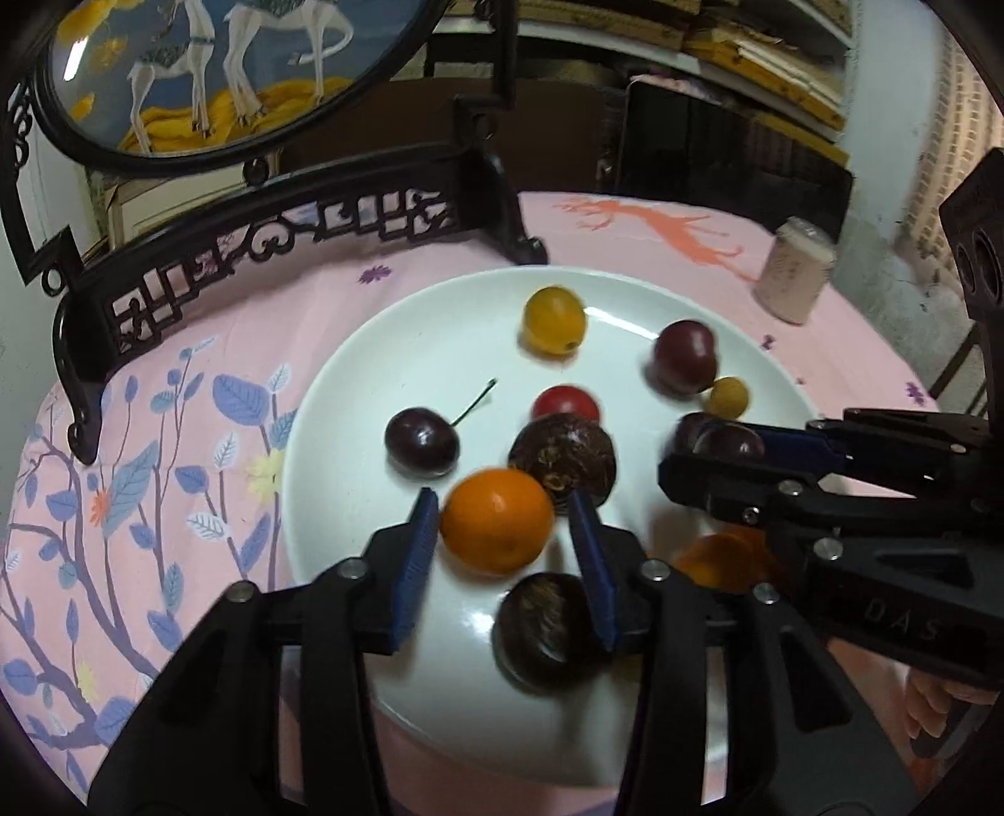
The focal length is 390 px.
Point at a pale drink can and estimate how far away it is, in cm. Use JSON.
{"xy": [792, 276], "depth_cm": 25.7}
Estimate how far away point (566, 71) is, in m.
0.73
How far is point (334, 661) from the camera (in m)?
0.05
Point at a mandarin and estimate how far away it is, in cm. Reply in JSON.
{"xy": [496, 519], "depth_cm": 10.9}
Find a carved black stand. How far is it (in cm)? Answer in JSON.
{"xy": [263, 208], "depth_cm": 20.1}
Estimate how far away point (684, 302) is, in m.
0.22
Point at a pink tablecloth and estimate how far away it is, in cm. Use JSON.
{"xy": [208, 351], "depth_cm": 20.2}
